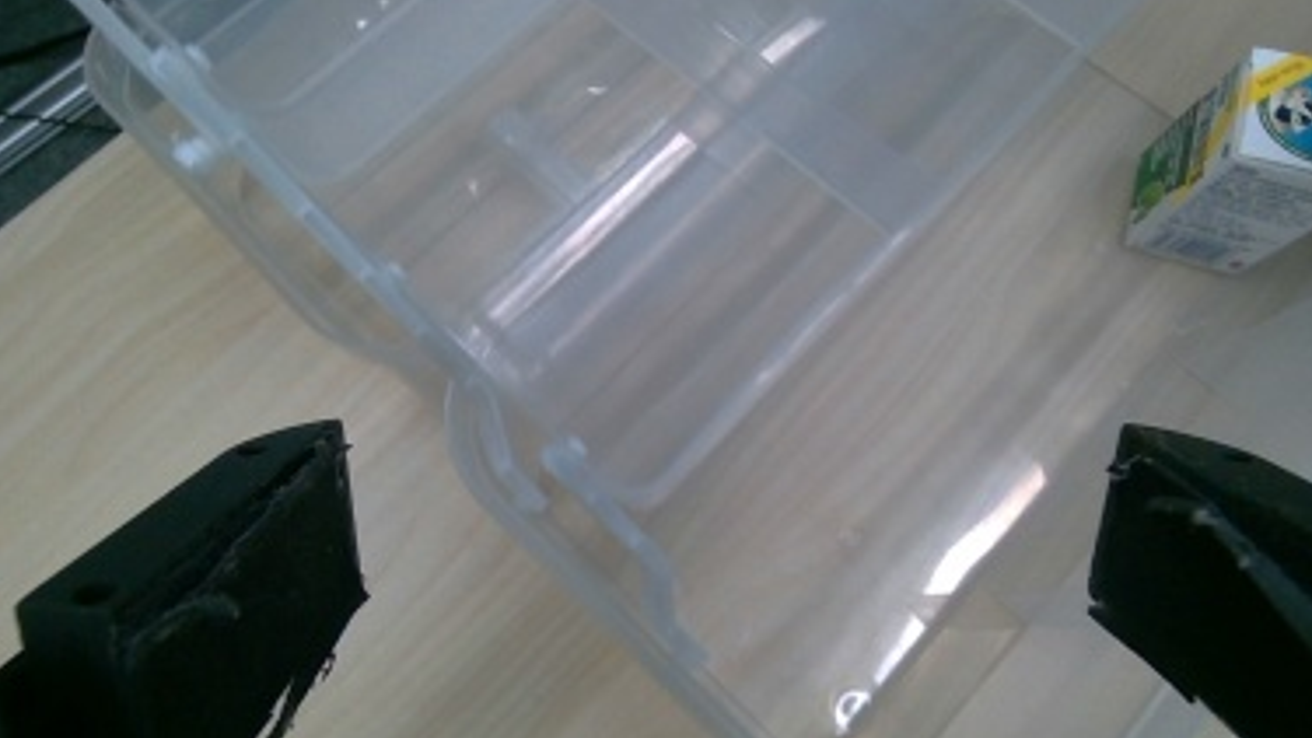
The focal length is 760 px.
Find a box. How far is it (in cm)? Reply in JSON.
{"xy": [1264, 159], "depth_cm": 24.7}
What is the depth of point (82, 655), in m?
0.06
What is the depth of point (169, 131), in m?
0.34
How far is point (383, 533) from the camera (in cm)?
28.7
